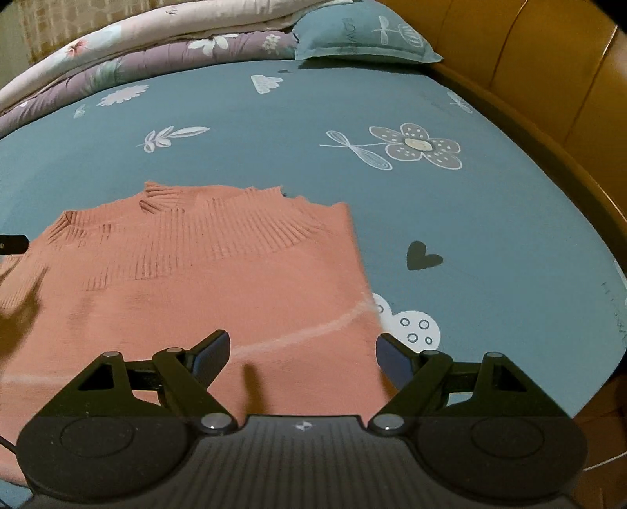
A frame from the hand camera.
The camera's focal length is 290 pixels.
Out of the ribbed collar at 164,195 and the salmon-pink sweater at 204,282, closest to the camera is the salmon-pink sweater.
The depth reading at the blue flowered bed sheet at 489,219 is 315 millimeters.
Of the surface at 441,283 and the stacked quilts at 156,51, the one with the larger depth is the stacked quilts at 156,51.
